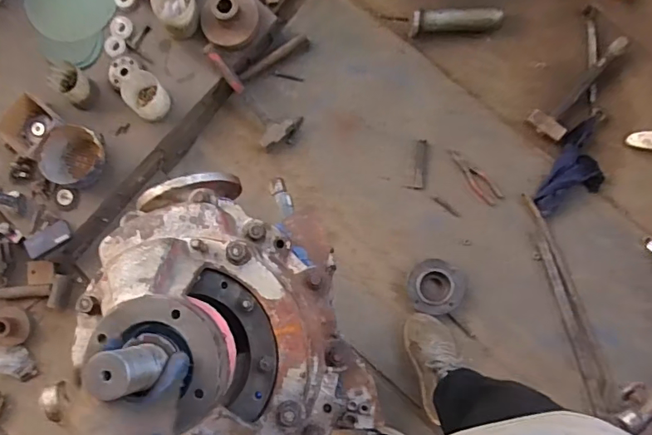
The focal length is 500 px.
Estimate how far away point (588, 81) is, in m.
1.318
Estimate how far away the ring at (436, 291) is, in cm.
136.4
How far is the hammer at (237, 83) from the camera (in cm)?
143.1
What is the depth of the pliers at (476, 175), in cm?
136.9
